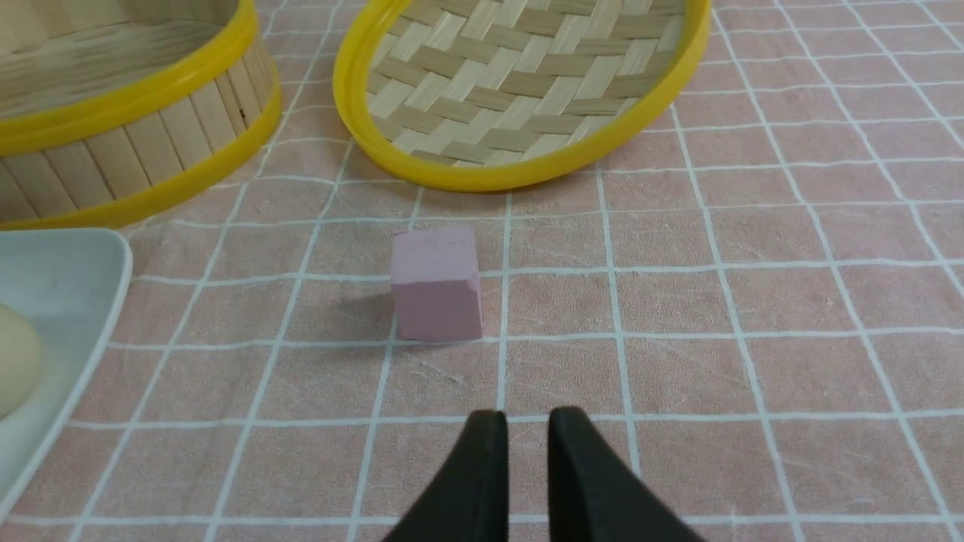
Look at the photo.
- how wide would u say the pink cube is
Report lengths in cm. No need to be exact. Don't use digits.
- three centimetres
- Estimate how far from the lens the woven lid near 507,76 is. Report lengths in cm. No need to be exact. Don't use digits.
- forty-two centimetres
